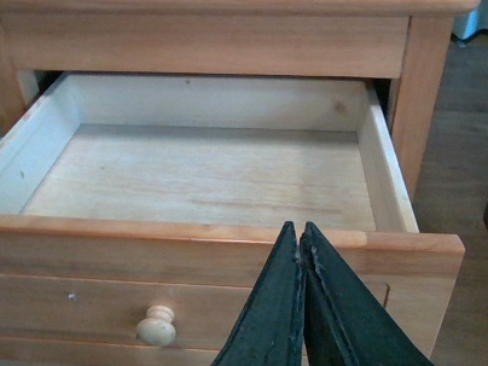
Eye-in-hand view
If the drawer near 135,192 must leave the photo by the nearest side, which way does it travel, right or left?
Answer: Left
Taking x to grow rightward, would the offset dx = x_centre - x_object for the drawer near 135,192 be positive or negative?
Answer: Positive
If I poke the round knob on its right side, will it slide toward the centre of the photo?
Answer: No
If a marble started at the round knob and rolled straight toward the left edge of the photo, would it cross the photo's centre line?
Answer: No
